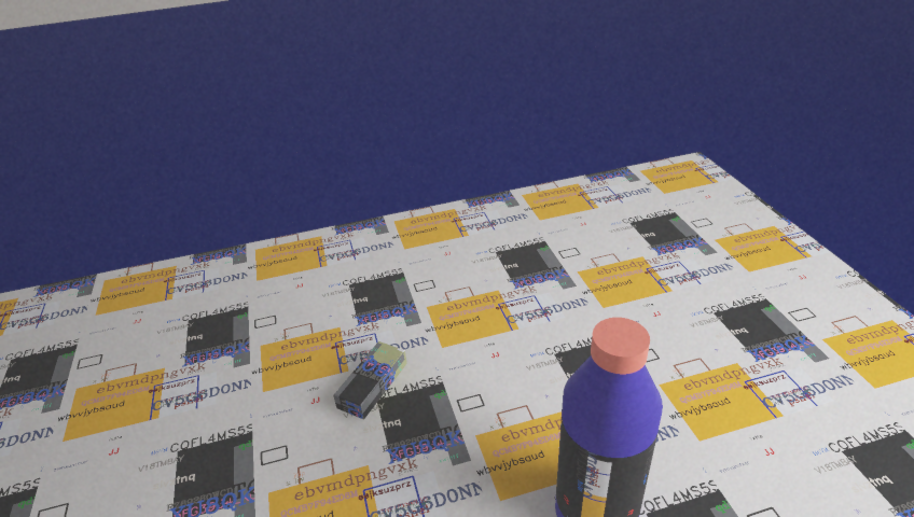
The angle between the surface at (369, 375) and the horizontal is 0 deg.
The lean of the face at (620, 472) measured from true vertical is 0 deg.
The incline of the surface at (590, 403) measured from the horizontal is 65 deg.
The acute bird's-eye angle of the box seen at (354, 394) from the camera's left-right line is 62 deg.
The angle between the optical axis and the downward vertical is 53 deg.
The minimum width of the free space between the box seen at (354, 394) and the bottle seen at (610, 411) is 16.3 cm.
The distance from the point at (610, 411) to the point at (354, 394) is 23.6 cm.
